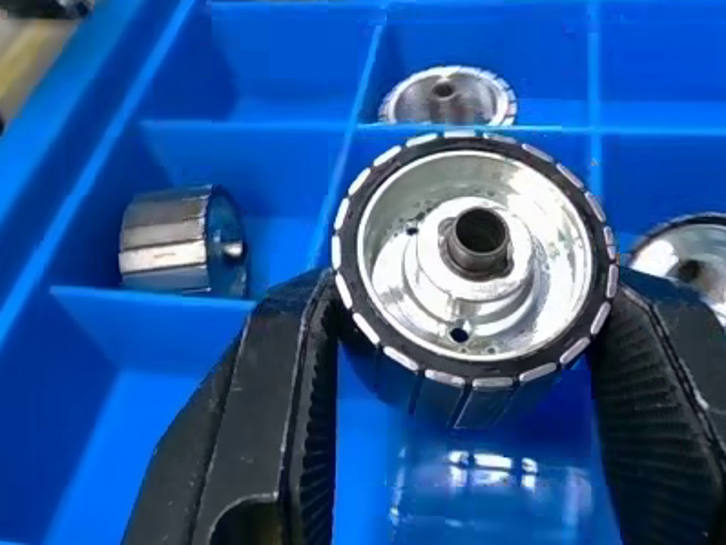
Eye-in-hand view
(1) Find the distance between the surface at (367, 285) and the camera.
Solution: 90mm.
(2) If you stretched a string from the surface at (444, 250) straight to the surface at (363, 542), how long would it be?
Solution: 75mm.
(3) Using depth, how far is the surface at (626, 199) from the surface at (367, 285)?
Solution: 92mm.
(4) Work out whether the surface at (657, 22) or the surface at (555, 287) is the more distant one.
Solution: The surface at (657, 22).
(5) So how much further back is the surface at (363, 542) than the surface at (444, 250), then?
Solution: 51mm.
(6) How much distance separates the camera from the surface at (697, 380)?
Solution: 68mm.
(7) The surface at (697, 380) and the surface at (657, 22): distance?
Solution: 135mm.
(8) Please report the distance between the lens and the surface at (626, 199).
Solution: 158mm.
